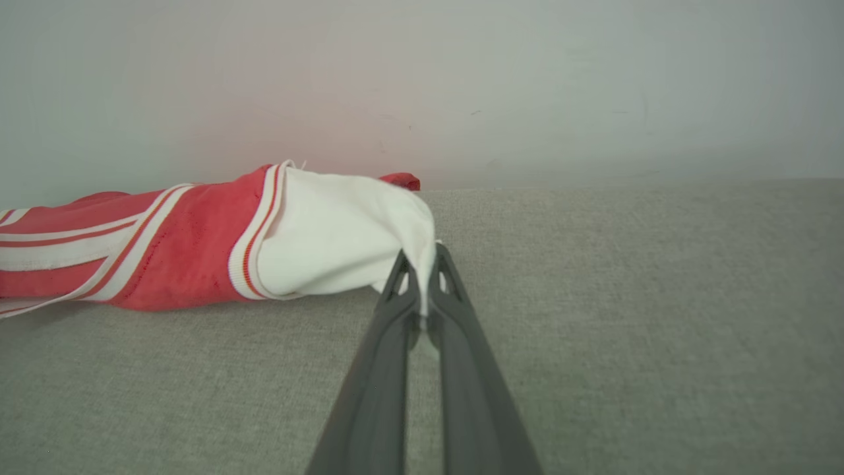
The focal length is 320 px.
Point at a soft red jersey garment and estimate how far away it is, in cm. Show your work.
Pixel: (148, 251)
Edges: (137, 194), (151, 309)
Span in pixels = sqrt((151 - 137)**2 + (309 - 194)**2) = 116 px
Actual span ~ 6.8 cm
Depth = focal length * actual span / span in pixels = 320 * 6.8 / 116 = 18.8 cm
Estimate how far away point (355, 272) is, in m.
0.140
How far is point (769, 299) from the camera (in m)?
0.151
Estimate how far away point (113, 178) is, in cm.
42.4
